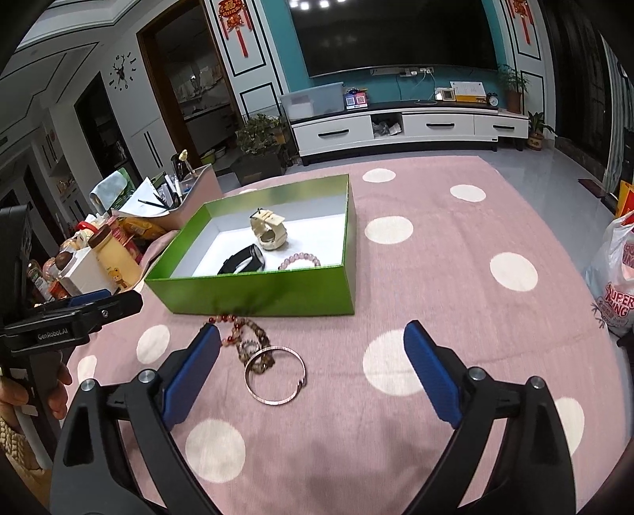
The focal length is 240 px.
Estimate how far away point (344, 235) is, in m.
0.240
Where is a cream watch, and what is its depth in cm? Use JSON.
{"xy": [269, 222], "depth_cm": 33.7}
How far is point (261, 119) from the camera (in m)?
1.774
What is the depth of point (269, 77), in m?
1.656
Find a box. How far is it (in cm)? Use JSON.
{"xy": [317, 208], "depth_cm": 40.5}
